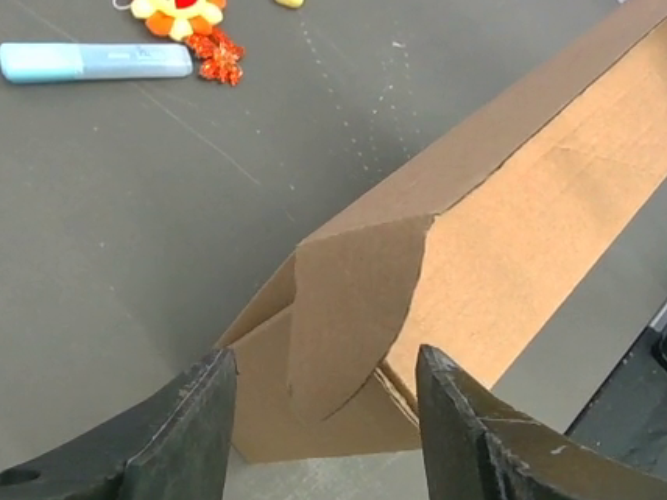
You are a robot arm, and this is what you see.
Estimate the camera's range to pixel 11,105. Roughly 0.37 m.
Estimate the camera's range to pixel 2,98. Roughly 0.37 m.
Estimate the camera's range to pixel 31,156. Roughly 0.36 m.
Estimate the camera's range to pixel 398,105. Roughly 0.50 m.
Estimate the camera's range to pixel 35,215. Roughly 0.34 m.
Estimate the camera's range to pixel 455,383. Roughly 0.12 m.
